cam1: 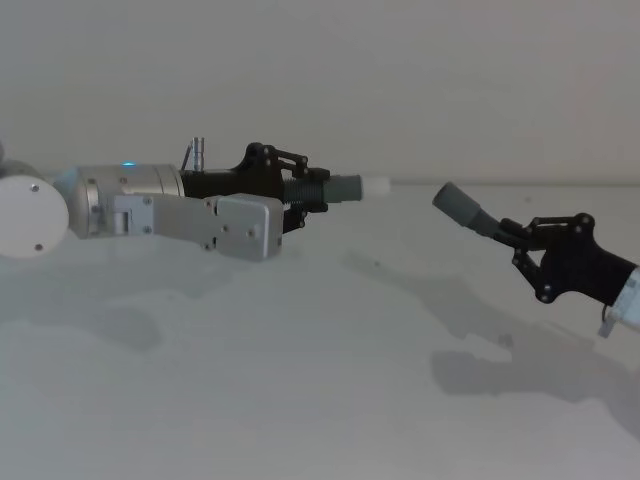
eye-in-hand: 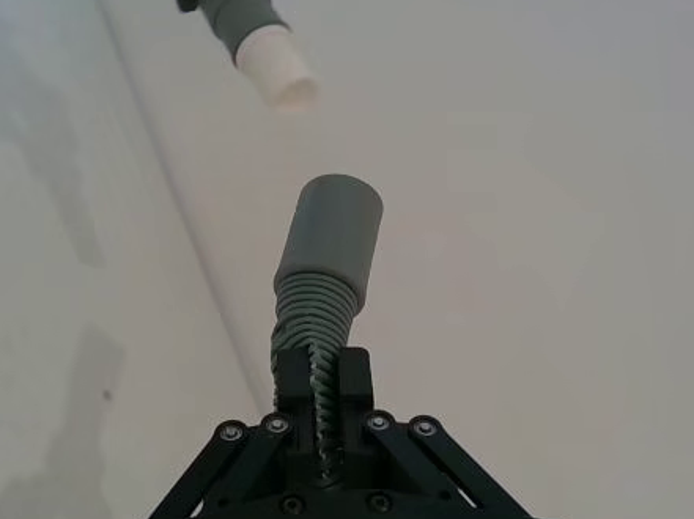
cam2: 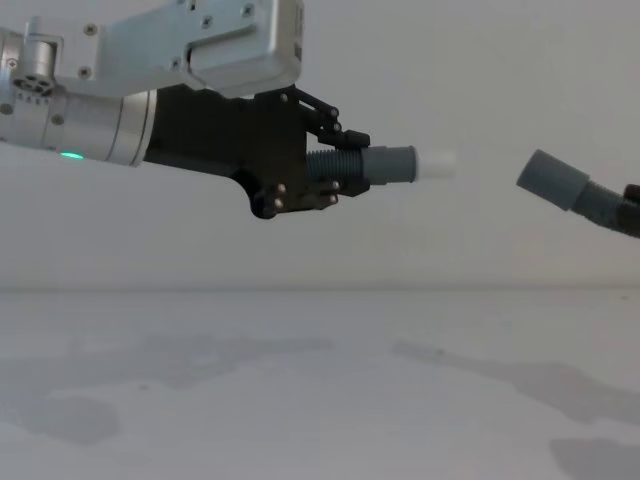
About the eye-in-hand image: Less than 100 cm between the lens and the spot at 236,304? yes
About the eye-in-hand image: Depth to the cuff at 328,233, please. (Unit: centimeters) 17.6
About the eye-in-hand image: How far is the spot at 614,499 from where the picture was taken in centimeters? 39.2
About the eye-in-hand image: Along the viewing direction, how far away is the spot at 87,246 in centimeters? 35.3
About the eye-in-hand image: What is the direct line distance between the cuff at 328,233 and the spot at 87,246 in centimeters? 23.0
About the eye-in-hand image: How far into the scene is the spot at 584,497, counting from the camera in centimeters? 39.9
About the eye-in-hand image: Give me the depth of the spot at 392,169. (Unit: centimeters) 46.7
